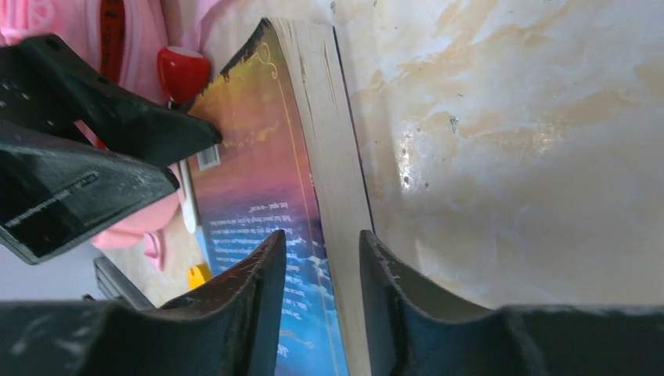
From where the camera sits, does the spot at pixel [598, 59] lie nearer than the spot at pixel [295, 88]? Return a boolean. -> True
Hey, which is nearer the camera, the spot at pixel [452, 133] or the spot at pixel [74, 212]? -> The spot at pixel [452, 133].
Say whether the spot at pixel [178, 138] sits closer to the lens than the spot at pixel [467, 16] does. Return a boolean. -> False
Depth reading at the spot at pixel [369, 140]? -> 16.0 centimetres.
